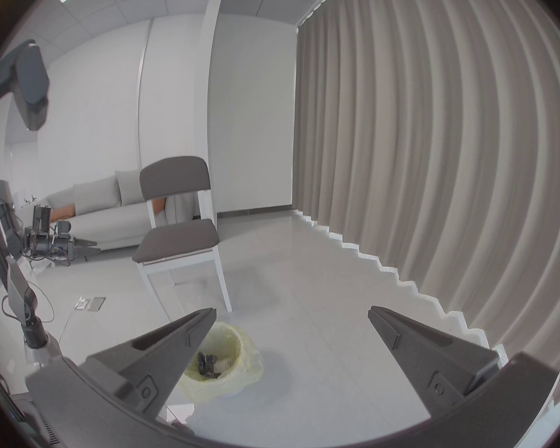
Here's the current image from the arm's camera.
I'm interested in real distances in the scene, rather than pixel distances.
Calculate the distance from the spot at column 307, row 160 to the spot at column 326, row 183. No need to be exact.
36 centimeters
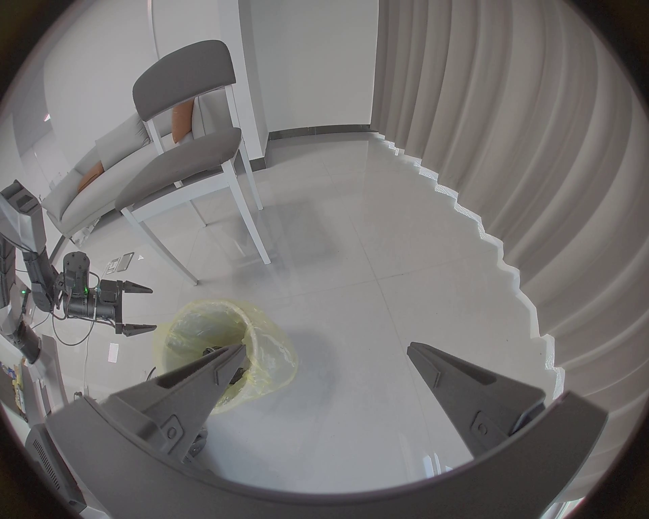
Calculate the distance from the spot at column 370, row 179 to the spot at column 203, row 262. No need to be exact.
107 centimeters
